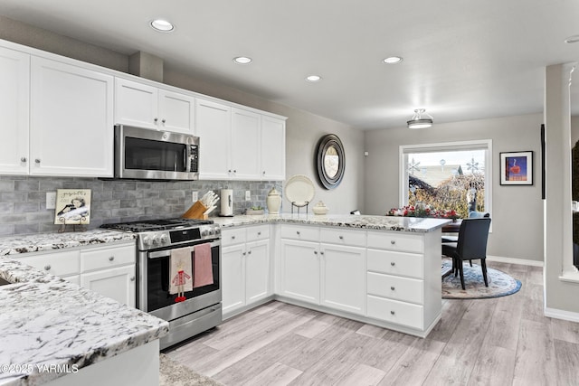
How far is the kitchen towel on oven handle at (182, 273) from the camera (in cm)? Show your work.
Edges: (180, 247), (180, 294)
Actual size: about 35.4 cm
Apparent size = 294 - 247 = 47 px
Focal length: about 350 px
Distance from the camera = focal length * actual size / apparent size = 350 * 35.4 / 47 = 263.6 cm
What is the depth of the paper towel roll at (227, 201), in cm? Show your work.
Edges: (226, 188), (226, 216)
Actual size: about 30.6 cm
Apparent size = 216 - 188 = 28 px
Distance from the camera = focal length * actual size / apparent size = 350 * 30.6 / 28 = 382.5 cm
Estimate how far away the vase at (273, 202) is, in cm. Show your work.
Edges: (274, 187), (274, 214)
Actual size: about 32.7 cm
Apparent size = 214 - 187 = 27 px
Distance from the camera = focal length * actual size / apparent size = 350 * 32.7 / 27 = 423.9 cm
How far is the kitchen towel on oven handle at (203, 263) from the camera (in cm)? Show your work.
Edges: (203, 243), (203, 286)
Actual size: about 34.9 cm
Apparent size = 286 - 243 = 43 px
Distance from the camera = focal length * actual size / apparent size = 350 * 34.9 / 43 = 284.1 cm
